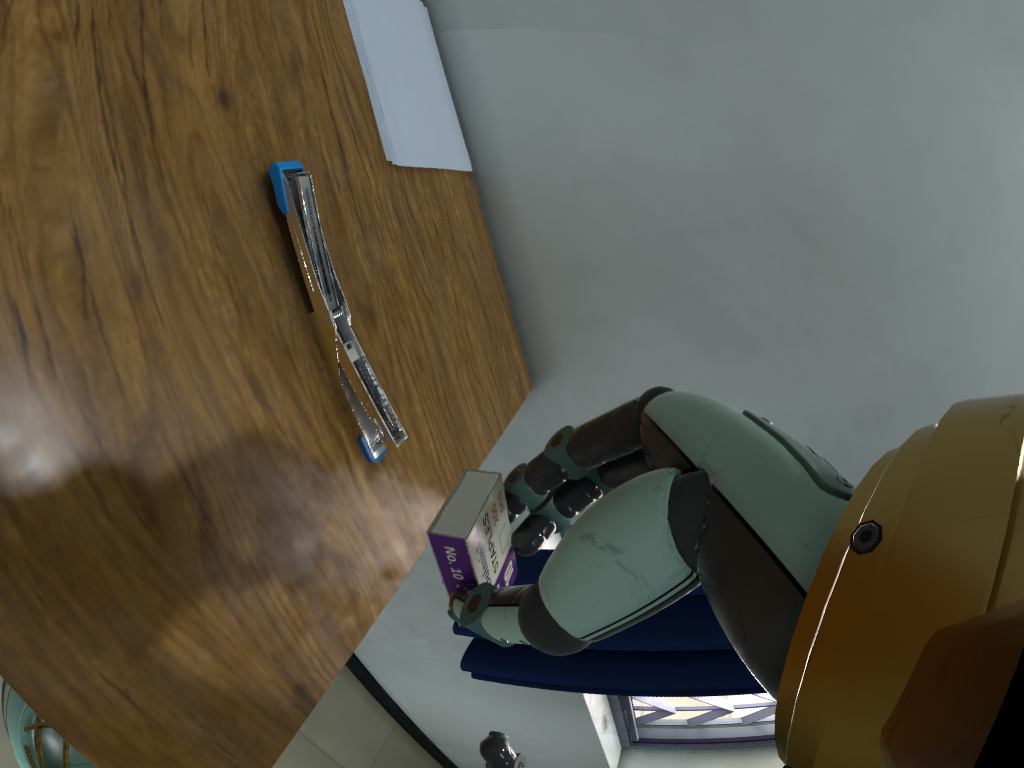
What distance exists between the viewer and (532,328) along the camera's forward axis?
49.7 cm

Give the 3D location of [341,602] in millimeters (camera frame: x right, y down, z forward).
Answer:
(-92, 118, 213)

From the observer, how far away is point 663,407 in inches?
4.01

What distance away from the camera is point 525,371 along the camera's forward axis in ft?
1.663

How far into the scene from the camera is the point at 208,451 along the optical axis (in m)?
0.159

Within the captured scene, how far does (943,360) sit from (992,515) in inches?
21.75

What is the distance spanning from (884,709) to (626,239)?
1.464 feet

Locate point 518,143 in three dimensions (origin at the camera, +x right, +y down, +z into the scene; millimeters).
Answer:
(7, -246, 417)

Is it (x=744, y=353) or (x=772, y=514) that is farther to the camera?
(x=744, y=353)

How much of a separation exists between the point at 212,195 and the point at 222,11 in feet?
0.408

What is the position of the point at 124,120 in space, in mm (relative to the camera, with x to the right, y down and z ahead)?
(-165, -113, 118)

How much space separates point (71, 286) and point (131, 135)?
0.073m

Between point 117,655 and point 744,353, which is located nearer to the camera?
point 117,655

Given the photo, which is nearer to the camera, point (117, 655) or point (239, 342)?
point (117, 655)

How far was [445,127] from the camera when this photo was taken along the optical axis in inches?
15.39

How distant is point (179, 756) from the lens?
0.335 feet

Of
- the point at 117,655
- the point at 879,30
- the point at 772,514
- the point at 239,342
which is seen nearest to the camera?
the point at 772,514

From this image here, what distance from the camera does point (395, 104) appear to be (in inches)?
12.32

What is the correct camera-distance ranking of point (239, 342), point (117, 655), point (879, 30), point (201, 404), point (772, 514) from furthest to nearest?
point (879, 30) → point (239, 342) → point (201, 404) → point (117, 655) → point (772, 514)

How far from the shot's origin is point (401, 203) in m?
0.317

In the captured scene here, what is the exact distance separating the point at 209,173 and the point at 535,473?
20.0 cm

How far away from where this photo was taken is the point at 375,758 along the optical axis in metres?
1.061

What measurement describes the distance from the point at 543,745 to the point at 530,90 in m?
1.419
